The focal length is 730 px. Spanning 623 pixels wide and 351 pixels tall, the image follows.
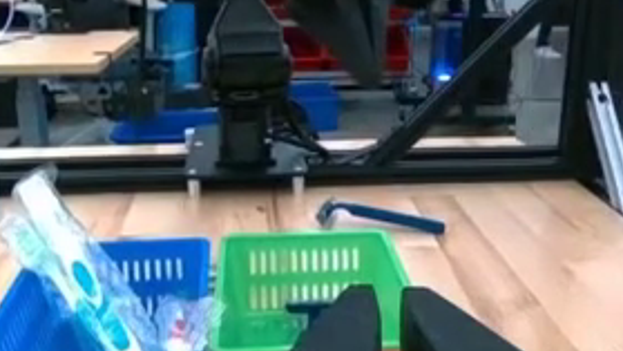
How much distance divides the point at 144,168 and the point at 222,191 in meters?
0.093

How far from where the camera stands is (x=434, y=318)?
3.60 inches

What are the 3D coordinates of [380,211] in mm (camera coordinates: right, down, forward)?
(62, 33, 649)

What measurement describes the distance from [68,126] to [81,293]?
10.135 ft

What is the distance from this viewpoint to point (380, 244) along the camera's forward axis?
0.475 metres

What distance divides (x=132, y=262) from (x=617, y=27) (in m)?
0.555

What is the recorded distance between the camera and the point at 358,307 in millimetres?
95

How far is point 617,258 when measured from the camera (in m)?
0.590

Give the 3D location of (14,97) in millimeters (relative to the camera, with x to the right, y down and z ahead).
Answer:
(-1044, -272, 2569)

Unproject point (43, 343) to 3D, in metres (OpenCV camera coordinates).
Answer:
(-0.149, 0.094, 0.401)

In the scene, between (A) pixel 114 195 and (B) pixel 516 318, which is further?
(A) pixel 114 195

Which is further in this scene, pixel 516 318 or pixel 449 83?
pixel 449 83

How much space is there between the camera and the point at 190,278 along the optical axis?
1.566ft

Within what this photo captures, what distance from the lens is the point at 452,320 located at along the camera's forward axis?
9.0 cm

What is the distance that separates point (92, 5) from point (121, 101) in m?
0.352

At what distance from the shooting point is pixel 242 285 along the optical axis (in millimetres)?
488

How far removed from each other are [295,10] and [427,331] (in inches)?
15.46

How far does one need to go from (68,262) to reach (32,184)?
7.0 cm

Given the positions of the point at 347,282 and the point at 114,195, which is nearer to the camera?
the point at 347,282

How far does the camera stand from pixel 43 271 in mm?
431

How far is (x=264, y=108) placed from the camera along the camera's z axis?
29.20 inches
